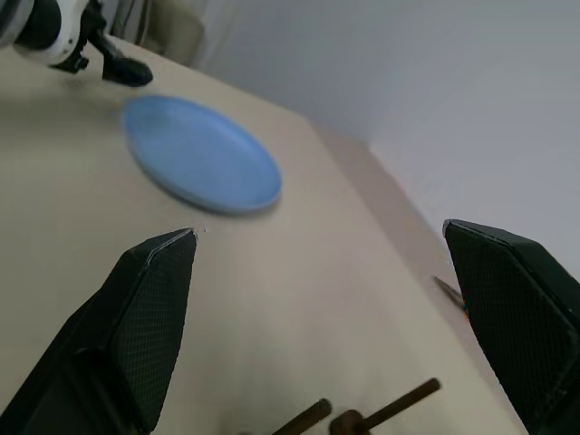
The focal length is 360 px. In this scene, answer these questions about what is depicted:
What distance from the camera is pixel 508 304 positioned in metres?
0.072

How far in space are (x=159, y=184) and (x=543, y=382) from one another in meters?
0.339

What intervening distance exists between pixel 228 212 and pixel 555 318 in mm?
338

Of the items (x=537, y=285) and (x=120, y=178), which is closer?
(x=537, y=285)

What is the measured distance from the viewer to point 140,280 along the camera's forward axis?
0.220ft

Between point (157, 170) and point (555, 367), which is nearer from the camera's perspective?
point (555, 367)

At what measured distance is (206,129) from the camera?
0.477 meters

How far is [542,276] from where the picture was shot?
0.066m

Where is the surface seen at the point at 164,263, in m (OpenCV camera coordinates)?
(-0.026, 0.010, 0.078)

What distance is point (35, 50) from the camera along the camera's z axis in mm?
285

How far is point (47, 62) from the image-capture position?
0.990ft

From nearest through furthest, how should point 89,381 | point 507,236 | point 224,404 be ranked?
point 89,381
point 507,236
point 224,404

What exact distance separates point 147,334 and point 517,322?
72mm

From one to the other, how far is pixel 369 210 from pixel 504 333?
53.0 cm

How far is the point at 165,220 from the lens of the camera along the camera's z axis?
0.322m

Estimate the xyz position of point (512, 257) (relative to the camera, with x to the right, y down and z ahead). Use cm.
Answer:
(4.6, 0.8, 7.2)

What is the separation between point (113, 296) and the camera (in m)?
0.063
